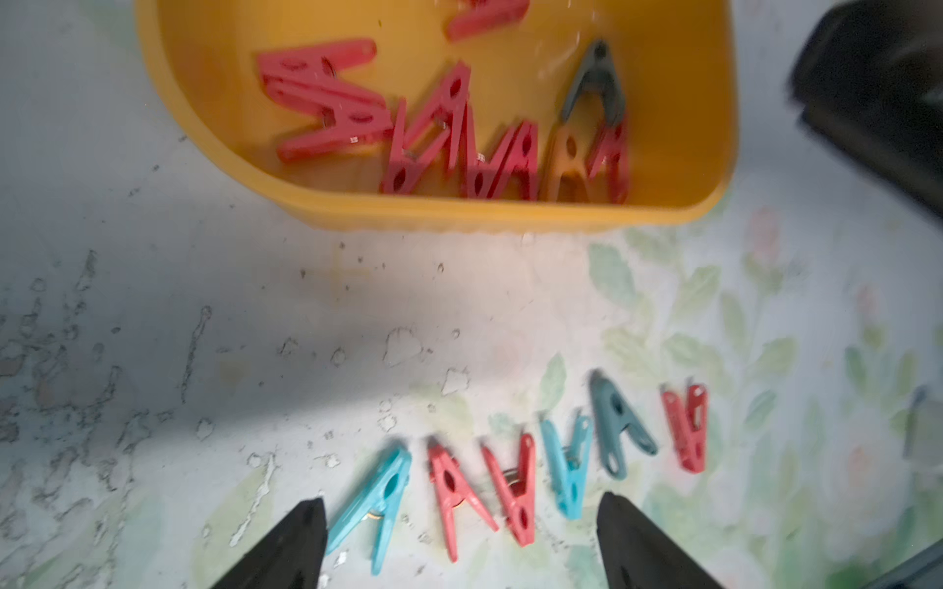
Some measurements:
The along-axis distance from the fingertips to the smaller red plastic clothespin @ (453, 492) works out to 0.053 m.
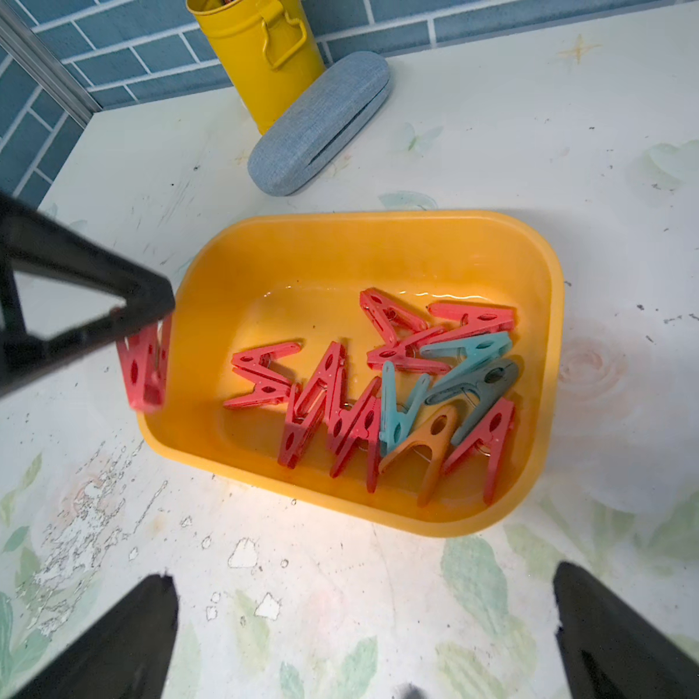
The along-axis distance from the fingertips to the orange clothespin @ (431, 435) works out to 0.133 m.
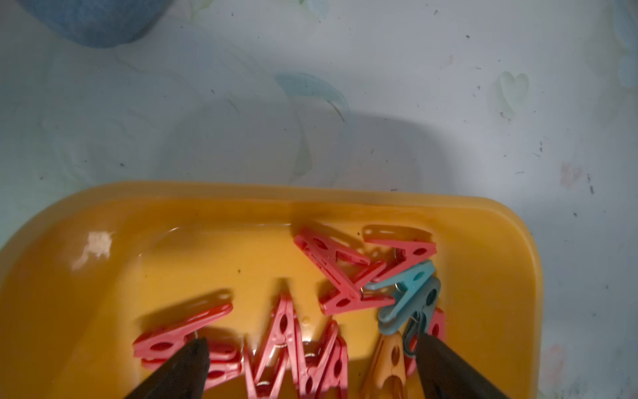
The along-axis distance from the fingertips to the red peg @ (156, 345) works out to 0.023 m.
